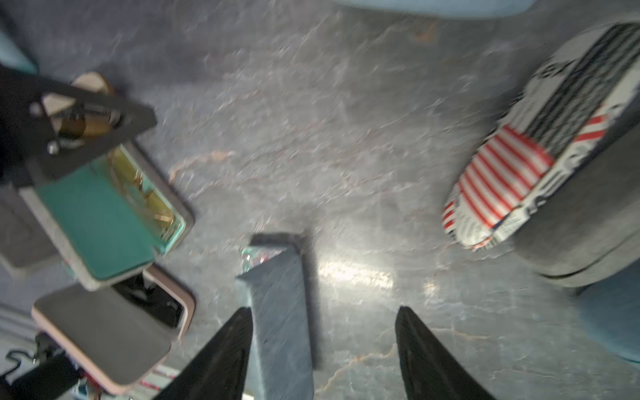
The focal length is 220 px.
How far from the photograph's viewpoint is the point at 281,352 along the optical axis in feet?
0.675

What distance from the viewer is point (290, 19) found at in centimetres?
22.1

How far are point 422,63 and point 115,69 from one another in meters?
0.364

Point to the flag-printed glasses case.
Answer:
[512, 179]

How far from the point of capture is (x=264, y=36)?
0.754 ft

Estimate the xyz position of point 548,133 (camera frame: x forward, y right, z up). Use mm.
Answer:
(140, 142, 35)

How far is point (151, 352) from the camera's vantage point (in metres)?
0.285

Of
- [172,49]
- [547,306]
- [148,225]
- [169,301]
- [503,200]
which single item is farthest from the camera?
[169,301]

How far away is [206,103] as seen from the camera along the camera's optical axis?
0.845ft

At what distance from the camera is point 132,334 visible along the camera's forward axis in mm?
289

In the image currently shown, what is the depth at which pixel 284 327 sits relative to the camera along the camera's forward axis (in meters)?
0.210

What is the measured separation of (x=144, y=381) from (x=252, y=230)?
0.341 metres

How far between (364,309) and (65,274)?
487 millimetres

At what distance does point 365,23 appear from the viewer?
205 millimetres

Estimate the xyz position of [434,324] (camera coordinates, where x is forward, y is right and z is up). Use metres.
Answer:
(0.228, 0.116, -0.123)

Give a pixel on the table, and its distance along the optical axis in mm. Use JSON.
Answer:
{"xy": [346, 155], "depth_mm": 226}

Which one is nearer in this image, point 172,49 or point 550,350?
point 550,350

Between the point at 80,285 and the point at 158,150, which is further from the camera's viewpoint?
the point at 80,285

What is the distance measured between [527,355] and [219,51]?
422mm
